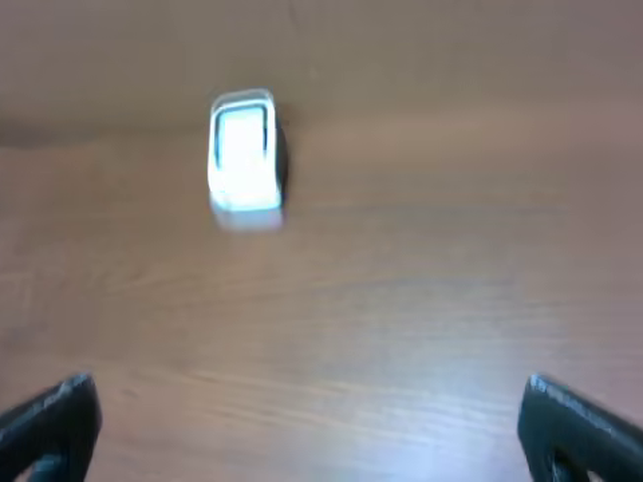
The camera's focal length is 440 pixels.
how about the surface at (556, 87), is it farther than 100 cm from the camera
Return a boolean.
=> False
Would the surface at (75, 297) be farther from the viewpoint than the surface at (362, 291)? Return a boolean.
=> True
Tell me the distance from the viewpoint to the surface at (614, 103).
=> 53.2 cm
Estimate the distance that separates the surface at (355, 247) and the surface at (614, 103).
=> 35.9 cm
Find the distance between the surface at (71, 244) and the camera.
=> 62.6 cm
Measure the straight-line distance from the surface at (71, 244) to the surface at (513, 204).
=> 60.0 cm
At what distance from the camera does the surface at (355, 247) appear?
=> 50.9 cm
